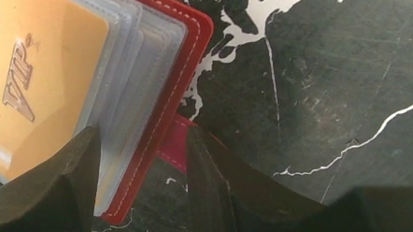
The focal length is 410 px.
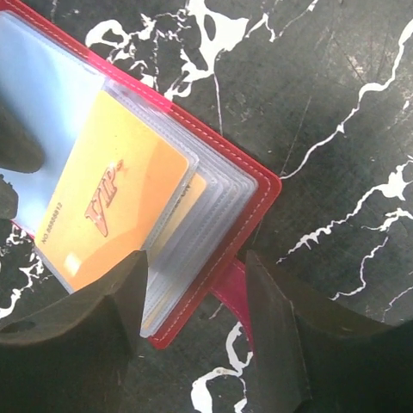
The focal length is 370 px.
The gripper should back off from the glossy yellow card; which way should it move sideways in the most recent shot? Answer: right
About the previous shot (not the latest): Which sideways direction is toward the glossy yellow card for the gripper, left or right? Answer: left
